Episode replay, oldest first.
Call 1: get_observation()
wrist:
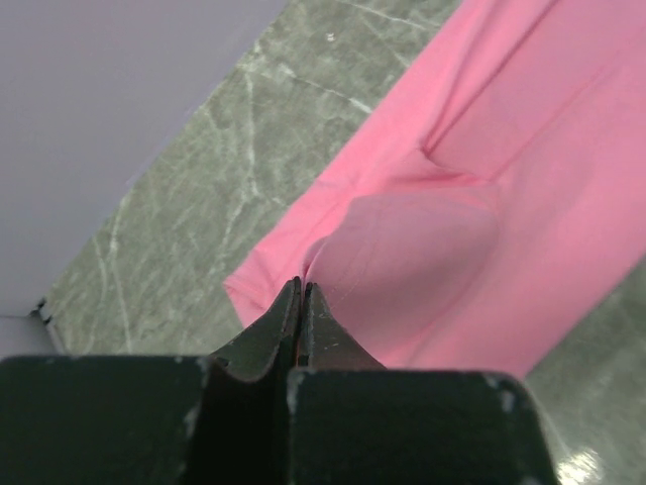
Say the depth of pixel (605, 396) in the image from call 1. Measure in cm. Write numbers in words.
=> twenty-eight centimetres
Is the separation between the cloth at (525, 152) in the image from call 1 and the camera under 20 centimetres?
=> no
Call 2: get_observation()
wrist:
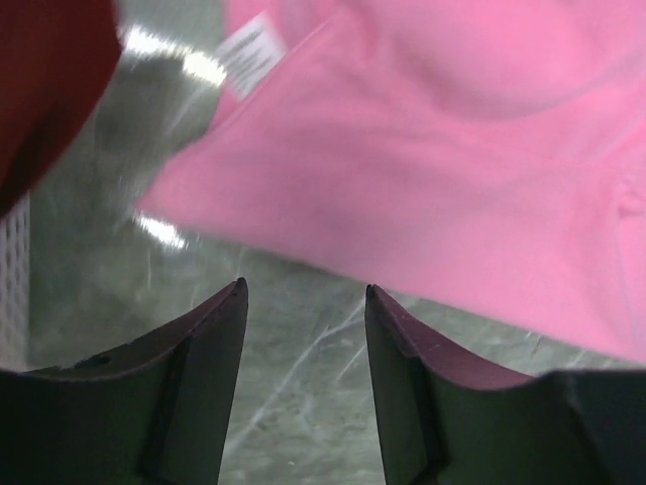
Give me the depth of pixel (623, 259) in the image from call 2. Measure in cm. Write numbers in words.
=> twenty-eight centimetres
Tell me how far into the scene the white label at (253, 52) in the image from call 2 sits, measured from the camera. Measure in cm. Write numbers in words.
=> nineteen centimetres
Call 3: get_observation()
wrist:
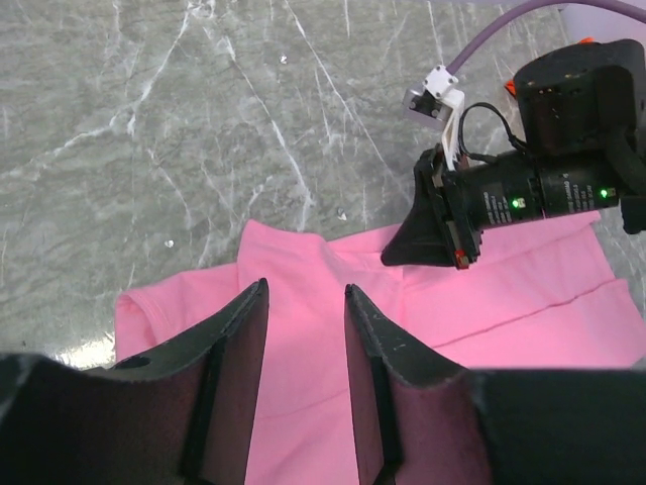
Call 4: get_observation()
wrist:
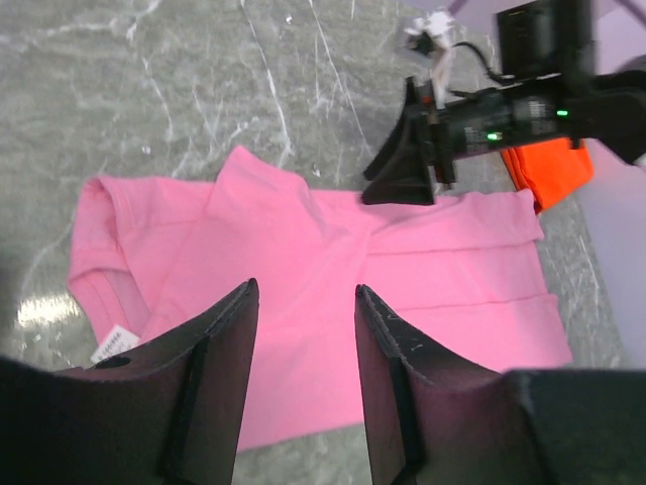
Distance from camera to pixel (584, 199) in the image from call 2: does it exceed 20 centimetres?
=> yes
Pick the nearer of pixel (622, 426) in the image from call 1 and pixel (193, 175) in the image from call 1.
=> pixel (622, 426) in the image from call 1
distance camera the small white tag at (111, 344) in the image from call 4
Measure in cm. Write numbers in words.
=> thirty centimetres
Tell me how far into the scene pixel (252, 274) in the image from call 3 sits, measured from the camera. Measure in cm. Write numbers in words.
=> thirty-seven centimetres
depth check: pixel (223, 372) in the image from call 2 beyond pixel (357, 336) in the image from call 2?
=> no
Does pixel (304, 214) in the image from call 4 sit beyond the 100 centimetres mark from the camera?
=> no
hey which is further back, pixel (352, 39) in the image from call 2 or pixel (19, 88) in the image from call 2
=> pixel (352, 39) in the image from call 2
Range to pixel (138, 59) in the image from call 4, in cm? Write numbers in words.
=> thirty-seven centimetres
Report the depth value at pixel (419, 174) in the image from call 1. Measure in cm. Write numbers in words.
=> thirty-six centimetres
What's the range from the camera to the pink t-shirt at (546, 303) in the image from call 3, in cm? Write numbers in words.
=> fifty centimetres
